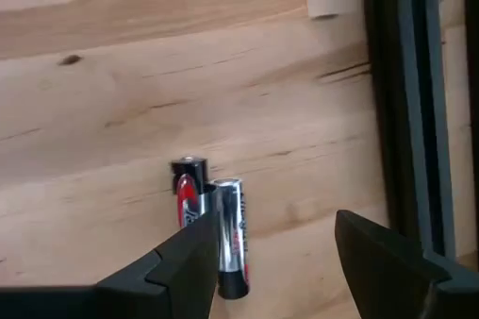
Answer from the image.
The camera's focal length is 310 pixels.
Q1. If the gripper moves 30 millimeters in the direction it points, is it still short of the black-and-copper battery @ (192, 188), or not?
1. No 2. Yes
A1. 1

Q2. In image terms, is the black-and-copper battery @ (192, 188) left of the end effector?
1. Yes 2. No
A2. 1

